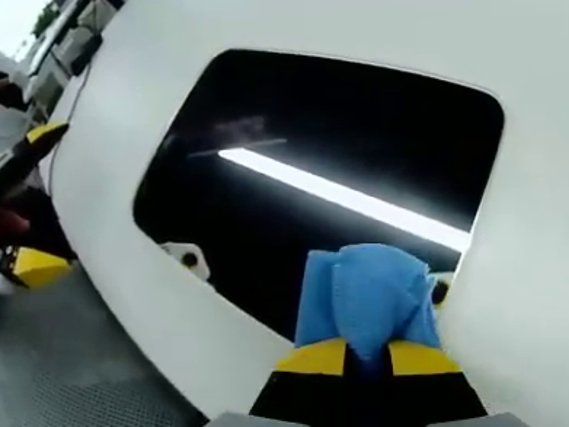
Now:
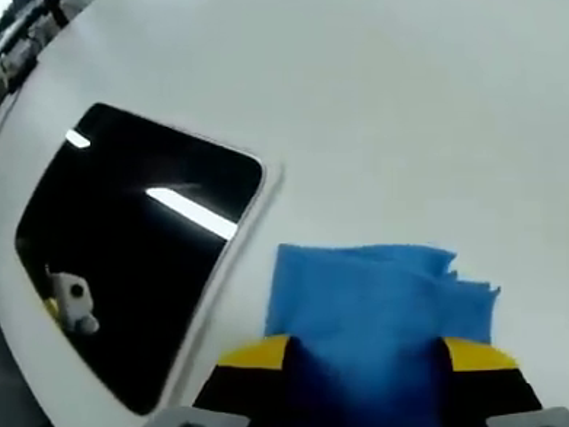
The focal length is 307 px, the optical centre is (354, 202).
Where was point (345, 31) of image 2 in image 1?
out of view
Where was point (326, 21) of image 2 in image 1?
out of view
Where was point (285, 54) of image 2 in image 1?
out of view
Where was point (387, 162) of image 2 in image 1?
out of view
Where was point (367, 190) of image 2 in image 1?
out of view
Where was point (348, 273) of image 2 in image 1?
moved
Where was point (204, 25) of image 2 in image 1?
out of view
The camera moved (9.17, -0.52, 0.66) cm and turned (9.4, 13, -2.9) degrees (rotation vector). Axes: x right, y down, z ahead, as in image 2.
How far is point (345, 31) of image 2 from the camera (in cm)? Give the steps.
Match in image 1: out of view, so can't triangulate
Depth ≈ 22.4 cm
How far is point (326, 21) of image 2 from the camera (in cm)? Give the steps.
Match in image 1: out of view, so can't triangulate
Depth ≈ 23.3 cm
